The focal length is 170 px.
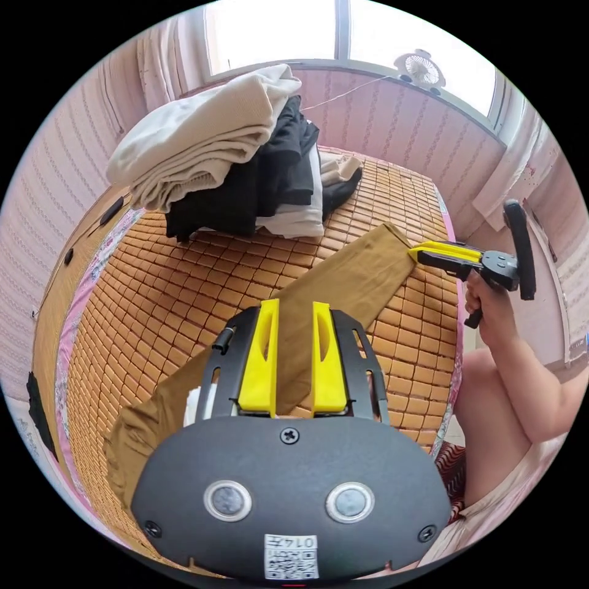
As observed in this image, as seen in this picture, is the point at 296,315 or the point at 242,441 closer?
the point at 242,441

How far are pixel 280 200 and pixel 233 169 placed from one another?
0.287 ft

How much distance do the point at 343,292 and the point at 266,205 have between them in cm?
18.5

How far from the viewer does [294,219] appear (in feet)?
0.895

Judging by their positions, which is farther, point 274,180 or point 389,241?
point 389,241

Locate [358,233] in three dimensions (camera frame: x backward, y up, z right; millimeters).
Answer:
(-320, 133, 123)

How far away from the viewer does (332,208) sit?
33.4cm

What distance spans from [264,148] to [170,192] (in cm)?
16.4

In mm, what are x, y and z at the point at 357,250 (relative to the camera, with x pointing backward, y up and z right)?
(-295, 89, 110)

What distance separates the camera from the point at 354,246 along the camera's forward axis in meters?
0.298

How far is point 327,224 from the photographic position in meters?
0.330

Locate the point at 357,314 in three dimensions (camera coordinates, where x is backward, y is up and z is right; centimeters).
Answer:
(-25.2, -2.2, 9.2)

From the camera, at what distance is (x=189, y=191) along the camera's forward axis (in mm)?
195

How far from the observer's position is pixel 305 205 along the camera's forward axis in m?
0.258

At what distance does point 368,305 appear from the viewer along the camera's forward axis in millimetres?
257

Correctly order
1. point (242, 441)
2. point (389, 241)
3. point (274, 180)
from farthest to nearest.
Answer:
point (389, 241), point (274, 180), point (242, 441)

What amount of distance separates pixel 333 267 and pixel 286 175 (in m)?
0.165

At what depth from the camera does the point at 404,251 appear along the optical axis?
29.6 cm

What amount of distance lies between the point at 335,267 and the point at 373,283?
0.070m

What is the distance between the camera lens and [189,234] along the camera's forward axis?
1.026ft

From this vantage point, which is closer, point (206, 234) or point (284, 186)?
point (284, 186)

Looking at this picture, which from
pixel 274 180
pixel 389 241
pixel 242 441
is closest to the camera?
pixel 242 441

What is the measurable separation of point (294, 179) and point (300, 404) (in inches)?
13.06
